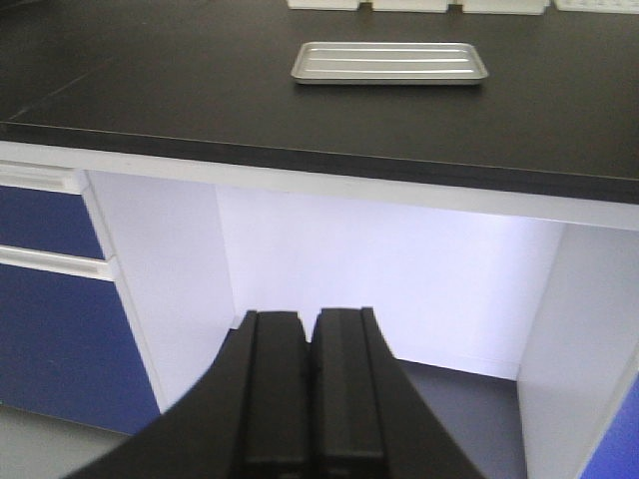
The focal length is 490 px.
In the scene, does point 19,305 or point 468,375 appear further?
point 468,375

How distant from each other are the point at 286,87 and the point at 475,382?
863mm

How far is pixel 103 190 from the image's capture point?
653 millimetres

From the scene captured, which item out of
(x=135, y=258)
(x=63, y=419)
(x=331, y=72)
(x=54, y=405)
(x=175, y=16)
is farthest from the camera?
(x=63, y=419)

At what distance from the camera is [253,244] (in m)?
1.115

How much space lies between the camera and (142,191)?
2.448 feet

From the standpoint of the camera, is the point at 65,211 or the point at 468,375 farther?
the point at 468,375

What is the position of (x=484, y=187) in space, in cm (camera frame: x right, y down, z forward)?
(16.1, -3.2, 46.0)

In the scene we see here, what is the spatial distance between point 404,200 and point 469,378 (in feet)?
2.675

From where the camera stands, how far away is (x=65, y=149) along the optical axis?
1.860 ft

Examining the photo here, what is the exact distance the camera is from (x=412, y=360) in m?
1.210

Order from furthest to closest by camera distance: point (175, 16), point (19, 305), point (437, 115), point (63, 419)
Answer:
point (63, 419) → point (175, 16) → point (19, 305) → point (437, 115)

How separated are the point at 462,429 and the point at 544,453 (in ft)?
0.628

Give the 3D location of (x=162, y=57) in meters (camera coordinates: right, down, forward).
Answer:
(-0.217, -0.239, 0.716)

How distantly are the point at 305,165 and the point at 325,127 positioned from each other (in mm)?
55

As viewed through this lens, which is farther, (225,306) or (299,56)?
(225,306)

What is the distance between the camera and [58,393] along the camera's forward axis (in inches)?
38.64

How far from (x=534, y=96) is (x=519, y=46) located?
0.188 m

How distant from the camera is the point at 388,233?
3.293 ft

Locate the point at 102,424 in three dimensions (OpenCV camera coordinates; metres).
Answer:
(-0.428, 0.415, 1.013)

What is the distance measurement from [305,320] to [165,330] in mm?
439

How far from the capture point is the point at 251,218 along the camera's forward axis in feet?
3.506

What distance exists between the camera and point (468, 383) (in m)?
1.145
